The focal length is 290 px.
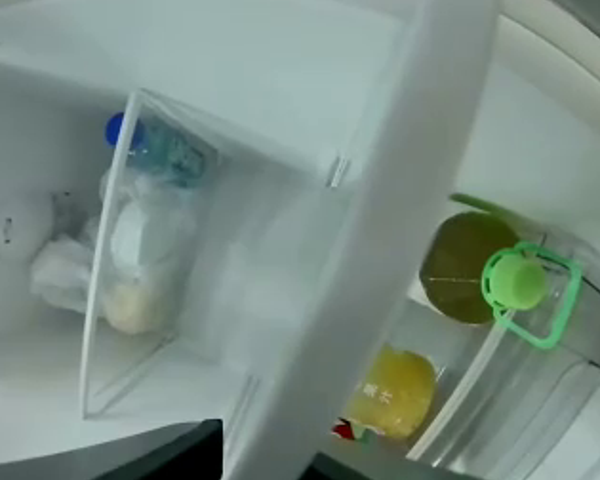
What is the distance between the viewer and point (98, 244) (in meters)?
0.238

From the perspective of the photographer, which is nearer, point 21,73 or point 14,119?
point 21,73

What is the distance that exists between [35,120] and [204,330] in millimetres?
467

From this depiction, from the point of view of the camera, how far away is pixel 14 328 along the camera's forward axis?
0.306 meters

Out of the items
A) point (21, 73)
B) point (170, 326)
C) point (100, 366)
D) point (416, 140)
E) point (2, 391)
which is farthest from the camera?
point (170, 326)

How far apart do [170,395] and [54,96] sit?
0.477 m

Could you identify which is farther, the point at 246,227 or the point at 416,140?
the point at 246,227

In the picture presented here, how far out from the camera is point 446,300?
21.3cm

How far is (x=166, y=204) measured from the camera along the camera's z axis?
35.9cm

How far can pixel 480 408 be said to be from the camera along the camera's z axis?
24.6 cm

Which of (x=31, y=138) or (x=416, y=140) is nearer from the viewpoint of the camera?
(x=416, y=140)

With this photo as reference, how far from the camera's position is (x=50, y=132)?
12.15 inches

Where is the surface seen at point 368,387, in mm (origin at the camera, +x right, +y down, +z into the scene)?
(77, 152, 283)

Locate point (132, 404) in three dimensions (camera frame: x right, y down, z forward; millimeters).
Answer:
(-241, 244, 336)

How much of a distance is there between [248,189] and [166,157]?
19.7 centimetres

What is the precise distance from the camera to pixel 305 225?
0.509 metres

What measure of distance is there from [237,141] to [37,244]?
336 mm

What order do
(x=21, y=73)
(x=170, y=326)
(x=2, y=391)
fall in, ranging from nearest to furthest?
(x=21, y=73), (x=2, y=391), (x=170, y=326)

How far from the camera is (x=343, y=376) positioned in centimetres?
5.3

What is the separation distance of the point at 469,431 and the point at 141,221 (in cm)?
43.7

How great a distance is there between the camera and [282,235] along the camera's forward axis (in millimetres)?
513

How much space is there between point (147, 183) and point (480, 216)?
1.090ft

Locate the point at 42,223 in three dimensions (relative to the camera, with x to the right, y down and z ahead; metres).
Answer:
(-0.378, -0.035, 0.327)
